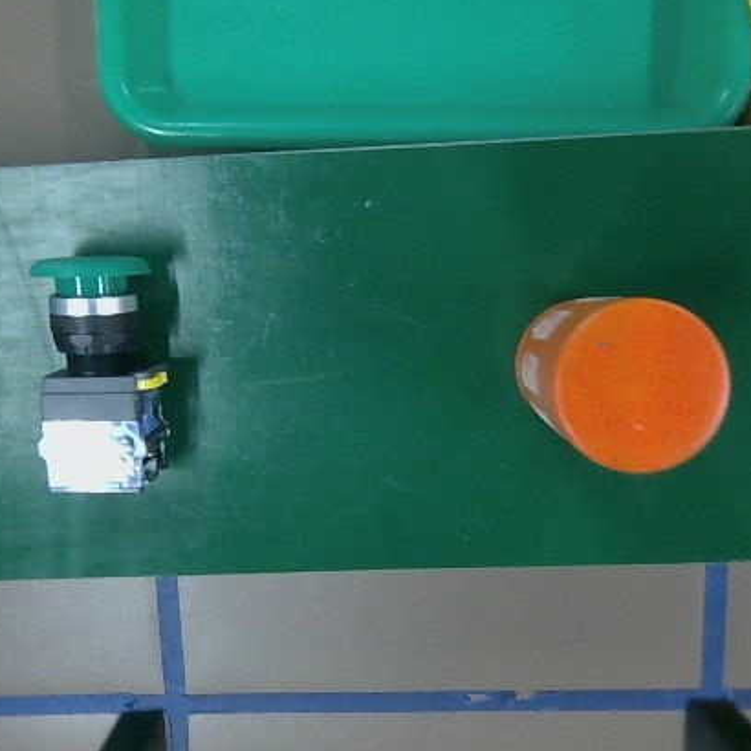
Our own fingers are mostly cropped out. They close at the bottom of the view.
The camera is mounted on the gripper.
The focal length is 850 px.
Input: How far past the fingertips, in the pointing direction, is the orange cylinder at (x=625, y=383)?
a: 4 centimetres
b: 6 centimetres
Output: b
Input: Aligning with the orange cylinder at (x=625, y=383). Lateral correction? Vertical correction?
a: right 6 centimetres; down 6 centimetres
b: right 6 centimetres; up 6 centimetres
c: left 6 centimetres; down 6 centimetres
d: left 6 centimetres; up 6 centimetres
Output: b
